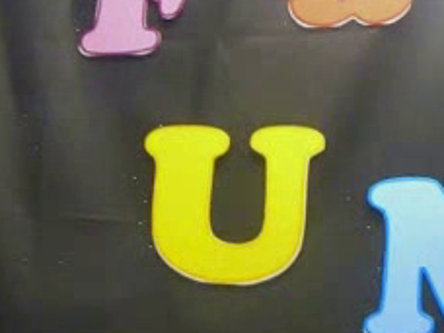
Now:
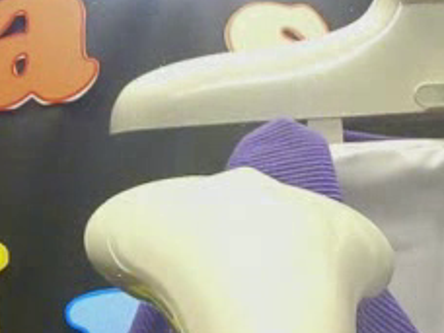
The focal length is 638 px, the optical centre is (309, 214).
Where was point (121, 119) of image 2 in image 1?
out of view
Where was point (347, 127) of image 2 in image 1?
out of view
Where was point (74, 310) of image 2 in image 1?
[376, 192]
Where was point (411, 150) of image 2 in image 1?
out of view
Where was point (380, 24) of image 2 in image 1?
out of view
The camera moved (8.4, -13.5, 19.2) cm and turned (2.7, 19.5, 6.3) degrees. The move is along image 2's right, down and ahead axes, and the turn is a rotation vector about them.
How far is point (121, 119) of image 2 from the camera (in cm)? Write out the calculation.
In image 1: out of view, so can't triangulate
Depth by eye ≈ 36.8 cm
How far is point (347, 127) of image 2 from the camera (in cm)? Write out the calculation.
In image 1: out of view, so can't triangulate
Depth by eye ≈ 36.5 cm
